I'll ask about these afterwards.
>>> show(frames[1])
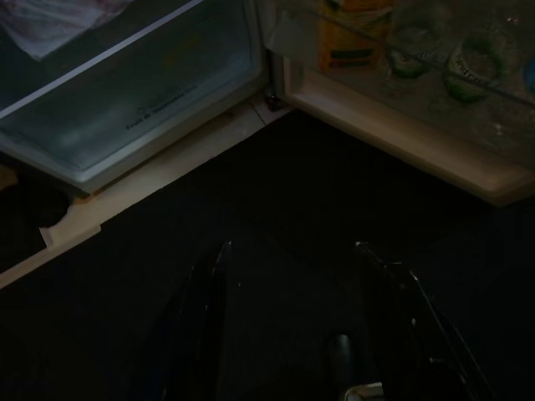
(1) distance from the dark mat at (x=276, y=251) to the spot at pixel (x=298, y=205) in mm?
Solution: 107
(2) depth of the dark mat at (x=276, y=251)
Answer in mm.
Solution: 682
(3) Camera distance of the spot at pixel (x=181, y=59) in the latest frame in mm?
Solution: 599
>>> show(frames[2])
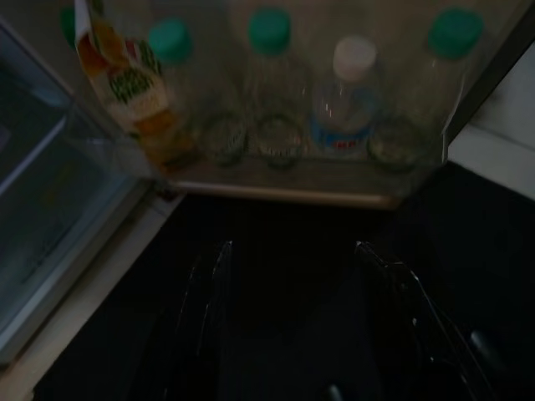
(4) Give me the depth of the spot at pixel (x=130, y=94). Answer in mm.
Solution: 316
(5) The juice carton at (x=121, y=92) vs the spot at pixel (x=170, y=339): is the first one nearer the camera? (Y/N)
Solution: N
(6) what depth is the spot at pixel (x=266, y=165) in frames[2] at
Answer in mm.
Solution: 395
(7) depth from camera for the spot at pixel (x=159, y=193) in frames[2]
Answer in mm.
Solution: 784
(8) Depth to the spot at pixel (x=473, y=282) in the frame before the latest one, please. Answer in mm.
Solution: 658
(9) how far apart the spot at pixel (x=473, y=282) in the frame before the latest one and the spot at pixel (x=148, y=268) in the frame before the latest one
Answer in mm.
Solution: 636
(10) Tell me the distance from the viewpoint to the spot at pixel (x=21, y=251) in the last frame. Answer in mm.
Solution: 599
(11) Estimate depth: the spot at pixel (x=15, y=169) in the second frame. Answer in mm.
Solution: 515
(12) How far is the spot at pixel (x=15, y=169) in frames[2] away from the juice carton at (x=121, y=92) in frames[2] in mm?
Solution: 325
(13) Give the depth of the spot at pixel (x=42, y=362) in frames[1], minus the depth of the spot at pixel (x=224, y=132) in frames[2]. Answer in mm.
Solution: 268
